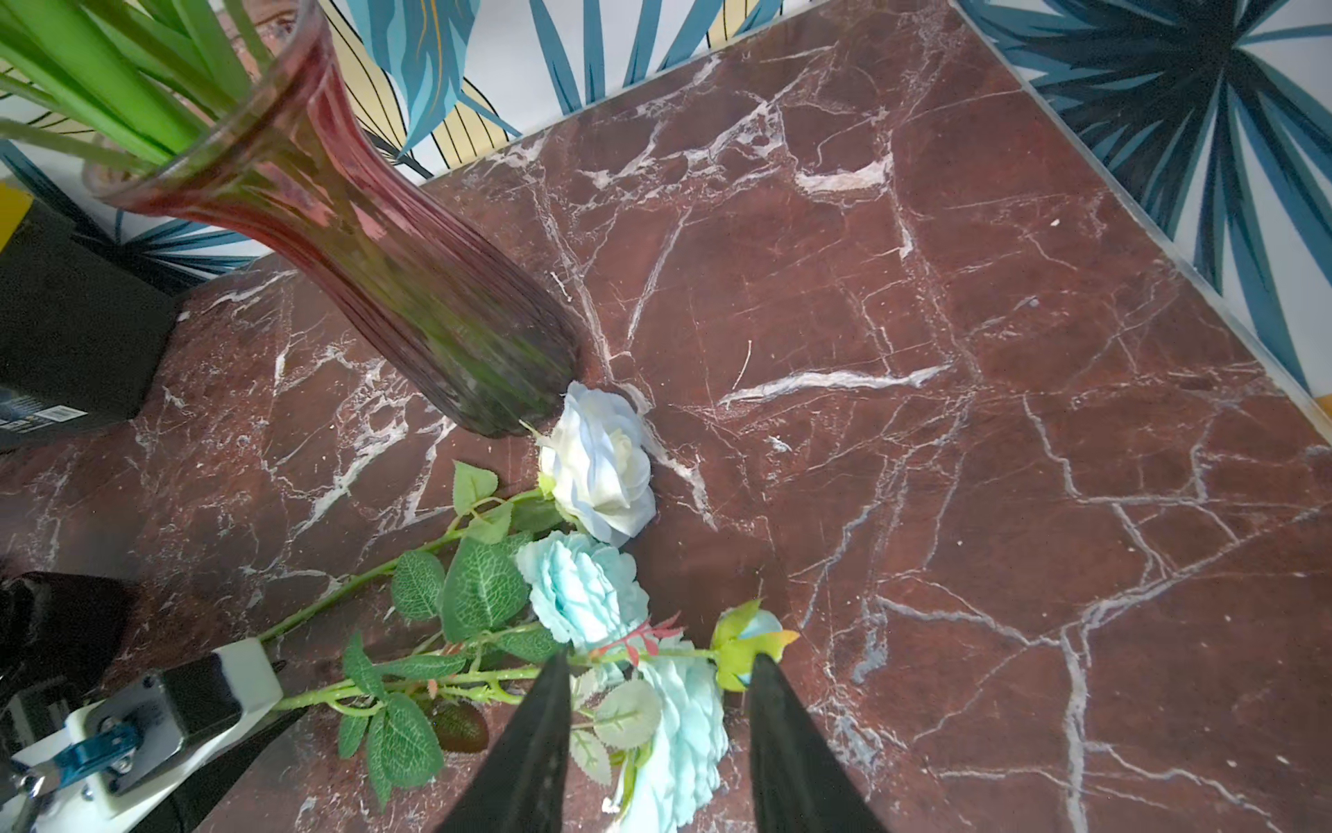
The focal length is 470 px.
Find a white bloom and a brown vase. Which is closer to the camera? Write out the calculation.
White bloom: at (594, 458), depth: about 23.4 cm
Brown vase: at (284, 178), depth: about 16.4 cm
Depths: 16.4 < 23.4
Answer: brown vase
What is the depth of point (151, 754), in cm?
17.9
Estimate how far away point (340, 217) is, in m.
0.189
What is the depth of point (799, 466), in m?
0.270
